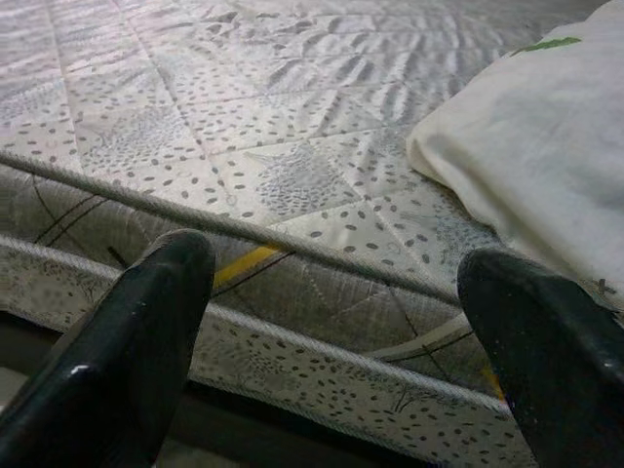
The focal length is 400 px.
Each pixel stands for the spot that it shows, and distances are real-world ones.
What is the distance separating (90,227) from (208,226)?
3.70 inches

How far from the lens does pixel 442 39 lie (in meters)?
0.663

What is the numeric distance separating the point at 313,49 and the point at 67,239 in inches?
16.16

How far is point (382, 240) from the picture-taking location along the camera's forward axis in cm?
28.3

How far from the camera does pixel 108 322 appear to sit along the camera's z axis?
0.201ft

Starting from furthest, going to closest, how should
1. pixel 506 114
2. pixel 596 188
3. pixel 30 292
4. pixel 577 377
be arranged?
pixel 30 292
pixel 506 114
pixel 596 188
pixel 577 377

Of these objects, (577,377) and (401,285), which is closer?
(577,377)

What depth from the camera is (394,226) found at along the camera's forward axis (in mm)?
295

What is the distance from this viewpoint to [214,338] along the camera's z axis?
1.069 feet

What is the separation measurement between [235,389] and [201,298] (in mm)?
323

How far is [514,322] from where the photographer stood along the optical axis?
7.7cm

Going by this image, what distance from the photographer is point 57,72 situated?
0.424 meters

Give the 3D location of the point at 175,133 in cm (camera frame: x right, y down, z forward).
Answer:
(-12.7, -9.1, 35.8)

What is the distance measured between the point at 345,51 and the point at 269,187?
349mm

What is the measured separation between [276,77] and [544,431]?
1.528ft

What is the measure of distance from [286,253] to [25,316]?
0.319 m

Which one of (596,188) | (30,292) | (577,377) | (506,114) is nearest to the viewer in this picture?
(577,377)

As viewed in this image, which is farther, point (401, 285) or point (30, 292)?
point (30, 292)

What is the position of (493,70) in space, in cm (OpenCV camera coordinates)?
(14.0, -12.8, 30.9)

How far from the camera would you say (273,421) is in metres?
0.396

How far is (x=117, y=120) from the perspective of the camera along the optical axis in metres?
0.363

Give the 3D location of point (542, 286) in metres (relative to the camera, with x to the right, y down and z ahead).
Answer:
(0.041, 0.010, 0.071)
